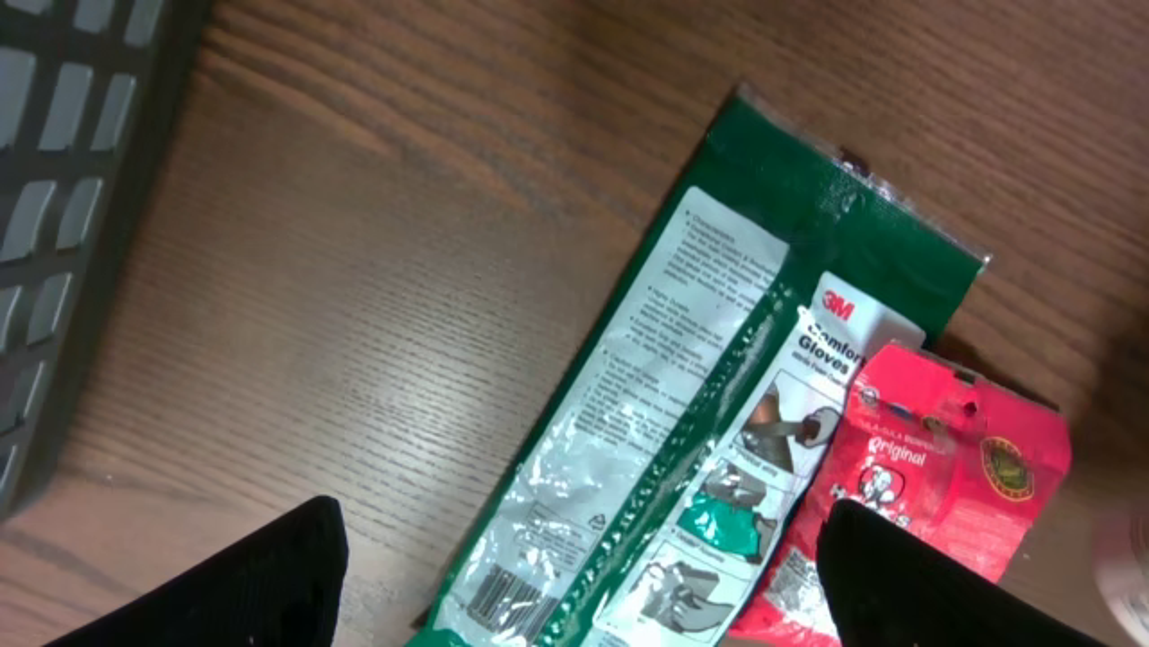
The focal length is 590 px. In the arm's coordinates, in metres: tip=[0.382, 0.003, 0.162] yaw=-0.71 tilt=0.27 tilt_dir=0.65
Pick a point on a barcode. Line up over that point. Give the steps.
Barcode: at (508, 608)
Going straight down, the gripper lands at: (554, 326)
Error right in the picture ≈ -0.022 m
Error up in the picture ≈ -0.136 m
Picture right, in the arm's axes = (cos(yaw), sin(yaw)) = (cos(-0.71), sin(-0.71)) = (0.758, -0.652)
Picture up, in the arm's axes = (-sin(yaw), cos(yaw)) = (0.652, 0.758)
Move = error right × picture right + error up × picture up = -0.022 × (0.758, -0.652) + (-0.136) × (0.652, 0.758) = (-0.105, -0.089) m
New position = tip + move = (0.382, 0.003) + (-0.105, -0.089) = (0.277, -0.086) m
Distance to move = √((-0.105)² + (-0.089)²) = 0.138 m
Lined up before moving (within 0.02 m)? 0.138 ≥ 0.02, so no
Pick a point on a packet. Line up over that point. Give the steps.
Packet: at (787, 272)
Going straight down, the gripper lands at: (554, 326)
Error right in the picture ≈ 0.100 m
Error up in the picture ≈ 0.026 m
Picture right, in the arm's axes = (cos(yaw), sin(yaw)) = (cos(-0.71), sin(-0.71)) = (0.758, -0.652)
Picture up, in the arm's axes = (-sin(yaw), cos(yaw)) = (0.652, 0.758)
Move = error right × picture right + error up × picture up = 0.100 × (0.758, -0.652) + 0.026 × (0.652, 0.758) = (0.093, -0.045) m
New position = tip + move = (0.382, 0.003) + (0.093, -0.045) = (0.475, -0.042) m
Distance to move = √(0.093² + (-0.045)²) = 0.103 m
Lined up before moving (within 0.02 m)? 0.103 ≥ 0.02, so no
